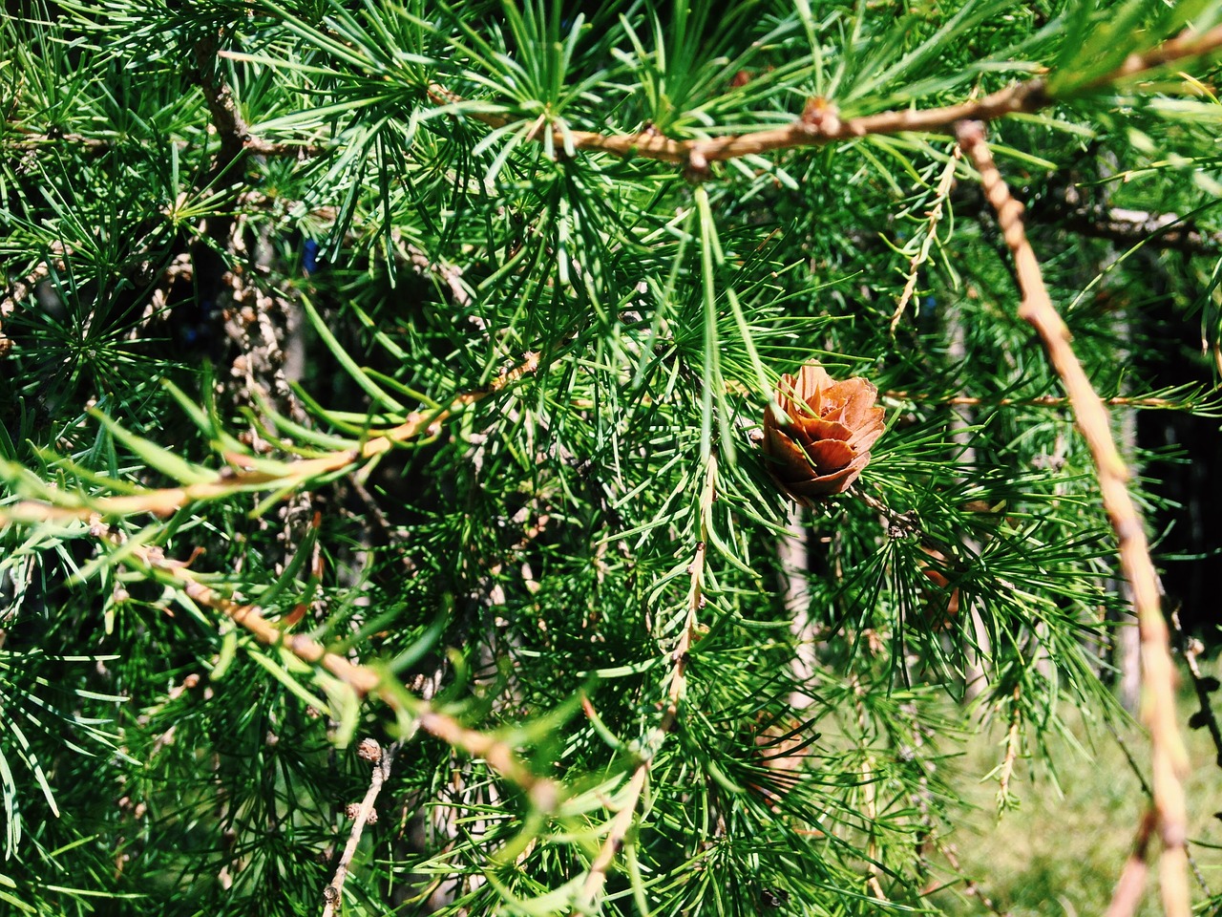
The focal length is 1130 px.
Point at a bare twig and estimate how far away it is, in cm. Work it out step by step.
Pixel: (1030, 401)
Endpoints: (884, 396), (1179, 406)
Size in the image = √((1179 − 884)² + (406 − 396)²) = 295 px
True size ≈ 6.9 cm
Depth = focal length × true size / size in the image = 1130 × 6.9 / 295 = 26.4 cm
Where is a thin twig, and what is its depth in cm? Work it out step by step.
Pixel: (345, 672)
Endpoints: (92, 526), (558, 794)
Size in the image = √((558 − 92)² + (794 − 526)²) = 538 px
True size ≈ 7.4 cm
Depth = focal length × true size / size in the image = 1130 × 7.4 / 538 = 15.5 cm
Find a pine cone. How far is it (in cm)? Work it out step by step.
Pixel: (821, 433)
Endpoints: (797, 499), (840, 382)
Size in the image = √((840 − 797)² + (499 − 382)²) = 125 px
True size ≈ 2.5 cm
Depth = focal length × true size / size in the image = 1130 × 2.5 / 125 = 22.6 cm
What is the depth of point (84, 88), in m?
0.294
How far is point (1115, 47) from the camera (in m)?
0.157
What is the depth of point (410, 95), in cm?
20.8
